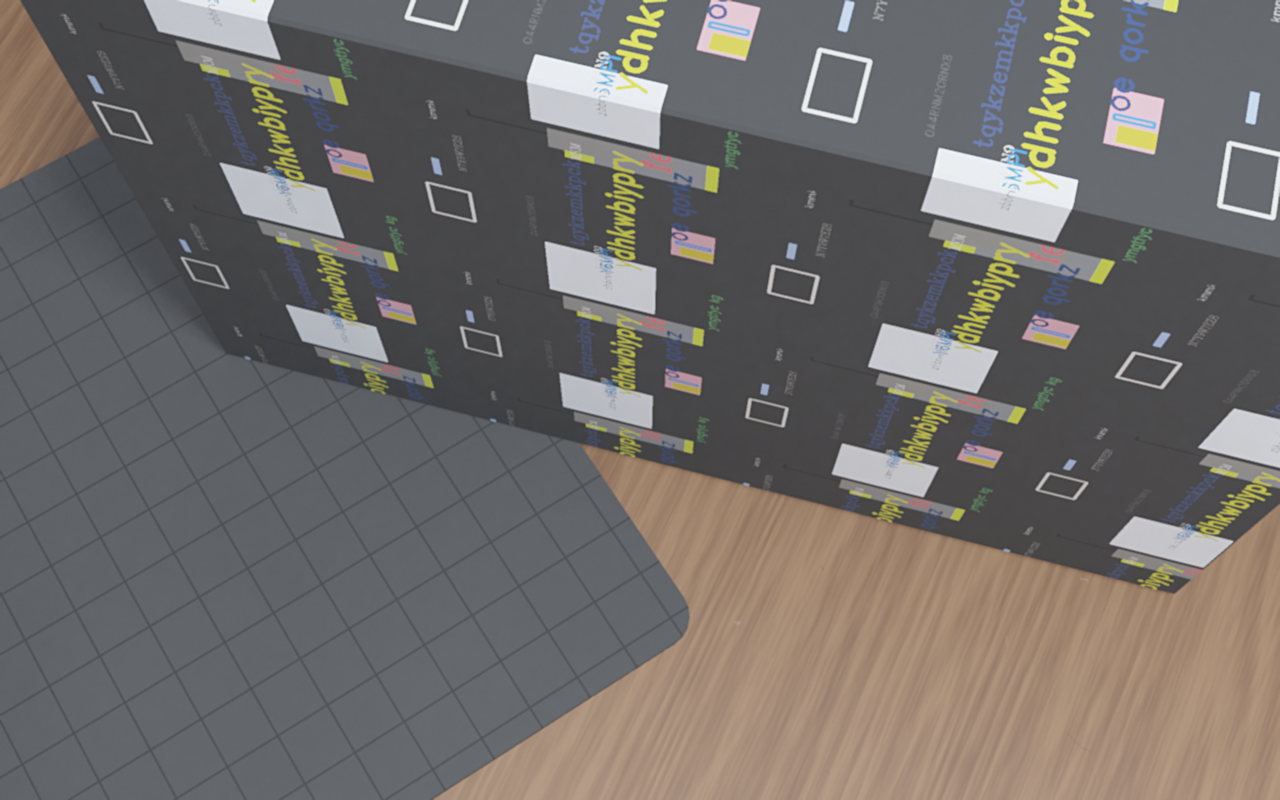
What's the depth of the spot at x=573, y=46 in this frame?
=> 31.6 centimetres
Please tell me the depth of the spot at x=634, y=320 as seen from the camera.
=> 40.2 centimetres
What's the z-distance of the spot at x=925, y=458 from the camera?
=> 43.5 centimetres
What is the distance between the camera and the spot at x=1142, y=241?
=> 30.8 centimetres
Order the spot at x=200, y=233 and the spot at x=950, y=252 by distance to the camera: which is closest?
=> the spot at x=950, y=252
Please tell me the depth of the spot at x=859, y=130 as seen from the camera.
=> 30.9 centimetres
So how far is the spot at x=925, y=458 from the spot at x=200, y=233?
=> 19.5 centimetres
